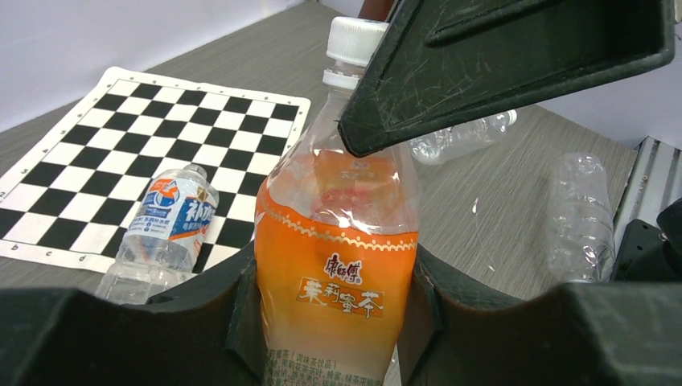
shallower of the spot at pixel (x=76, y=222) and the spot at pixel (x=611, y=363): spot at pixel (x=611, y=363)
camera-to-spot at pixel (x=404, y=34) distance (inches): 3.6
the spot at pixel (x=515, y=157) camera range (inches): 20.3
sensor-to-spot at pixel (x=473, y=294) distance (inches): 3.1
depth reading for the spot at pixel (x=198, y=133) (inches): 19.4
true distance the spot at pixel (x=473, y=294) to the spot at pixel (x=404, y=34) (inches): 2.6
